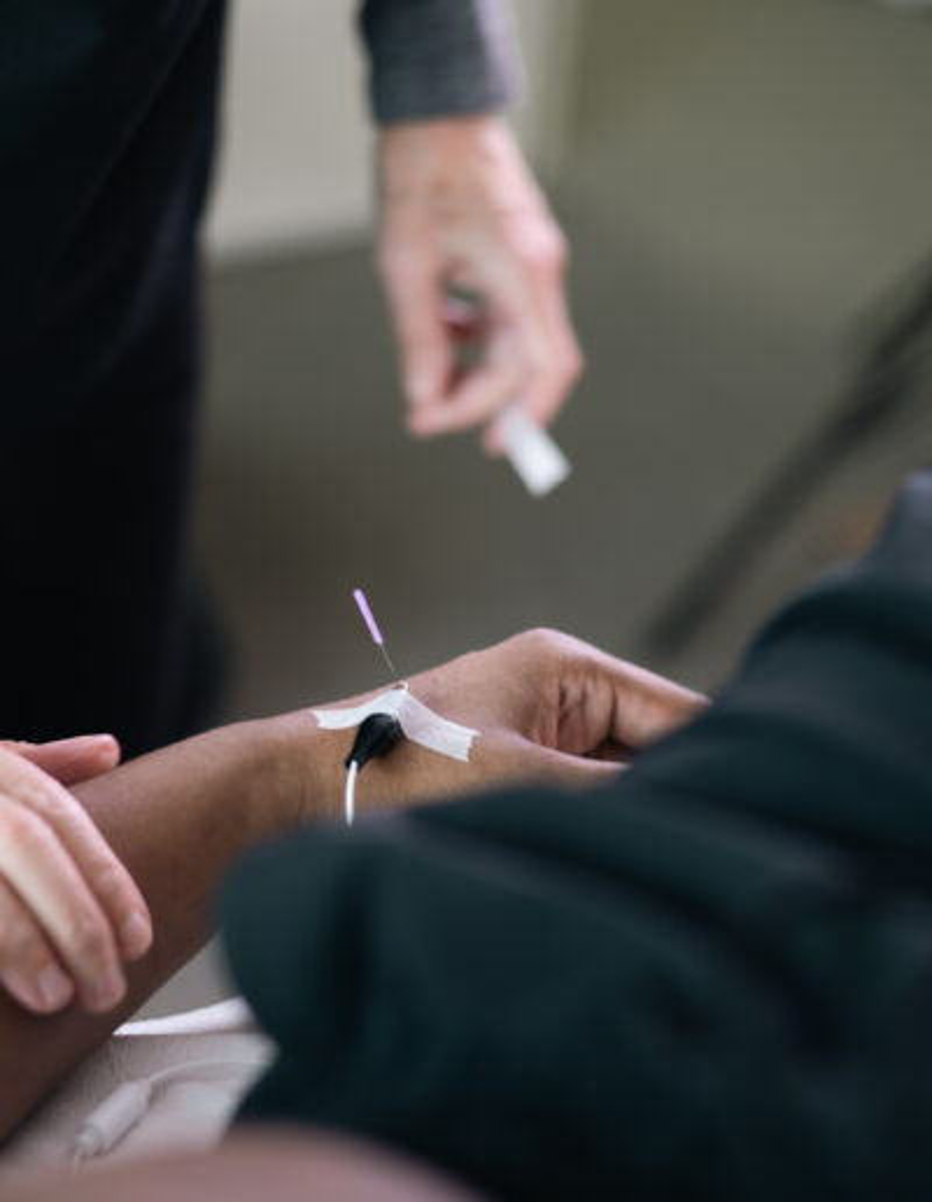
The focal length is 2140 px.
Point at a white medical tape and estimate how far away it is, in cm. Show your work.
Position in the image: (408, 723)
Endpoints: (311, 711), (474, 737)
Apparent span = sqrt((474 - 311)^2 + (737 - 711)^2) = 165 px
Real span ≈ 4.9 cm
Distance from the camera = focal length * real span / apparent span = 2140 * 4.9 / 165 = 63.6 cm
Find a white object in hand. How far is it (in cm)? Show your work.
Position in the image: (532, 450)
Endpoints: (506, 408), (553, 488)
Apparent span = sqrt((553 - 506)^2 + (488 - 408)^2) = 93 px
Real span ≈ 3.3 cm
Distance from the camera = focal length * real span / apparent span = 2140 * 3.3 / 93 = 75.9 cm
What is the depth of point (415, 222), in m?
0.802
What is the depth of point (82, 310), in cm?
76.7
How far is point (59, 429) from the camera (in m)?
0.809
